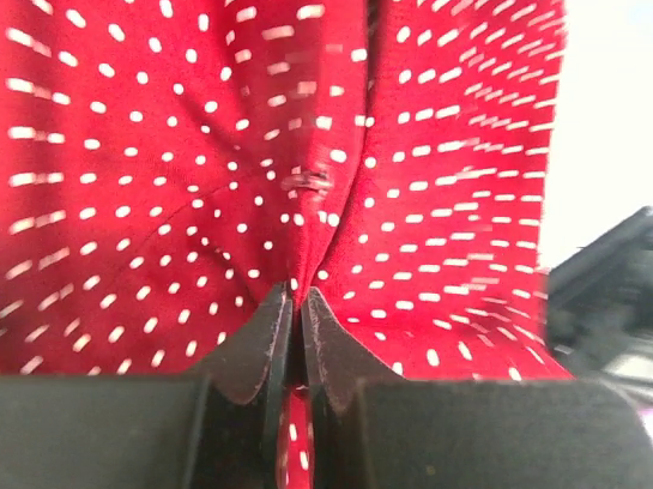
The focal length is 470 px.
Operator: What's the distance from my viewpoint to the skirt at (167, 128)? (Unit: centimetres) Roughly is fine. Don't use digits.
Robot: eighteen centimetres
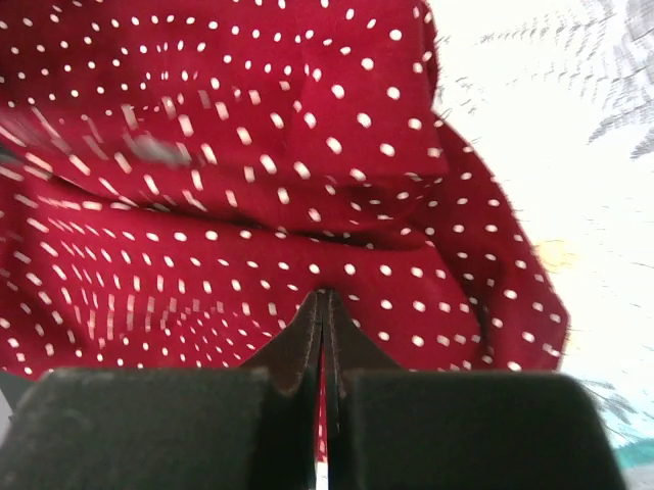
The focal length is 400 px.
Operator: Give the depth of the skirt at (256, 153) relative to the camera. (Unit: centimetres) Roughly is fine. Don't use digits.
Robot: seventeen centimetres
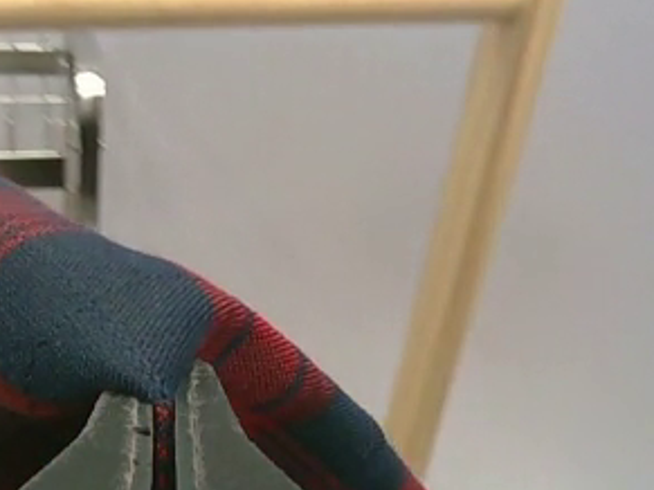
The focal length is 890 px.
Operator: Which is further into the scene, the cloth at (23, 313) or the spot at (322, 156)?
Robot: the spot at (322, 156)
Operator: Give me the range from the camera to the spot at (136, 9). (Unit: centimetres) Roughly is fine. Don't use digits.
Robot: forty centimetres
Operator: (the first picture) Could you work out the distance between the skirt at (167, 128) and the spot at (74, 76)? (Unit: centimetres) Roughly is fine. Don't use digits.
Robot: four centimetres
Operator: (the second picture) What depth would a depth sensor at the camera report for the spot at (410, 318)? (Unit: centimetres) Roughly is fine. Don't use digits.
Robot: seventeen centimetres
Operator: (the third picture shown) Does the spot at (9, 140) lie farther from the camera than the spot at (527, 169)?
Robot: yes
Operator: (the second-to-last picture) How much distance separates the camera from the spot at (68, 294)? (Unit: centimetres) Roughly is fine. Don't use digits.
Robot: twenty-one centimetres
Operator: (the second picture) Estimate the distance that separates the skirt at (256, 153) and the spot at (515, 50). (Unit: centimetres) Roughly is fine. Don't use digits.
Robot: twelve centimetres
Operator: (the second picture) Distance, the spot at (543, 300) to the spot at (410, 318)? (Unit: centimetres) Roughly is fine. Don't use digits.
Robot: six centimetres
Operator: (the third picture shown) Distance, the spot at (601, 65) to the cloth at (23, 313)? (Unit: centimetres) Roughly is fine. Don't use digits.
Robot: fifty-eight centimetres
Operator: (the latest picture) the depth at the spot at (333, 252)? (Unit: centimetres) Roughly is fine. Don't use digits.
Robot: eighty-four centimetres
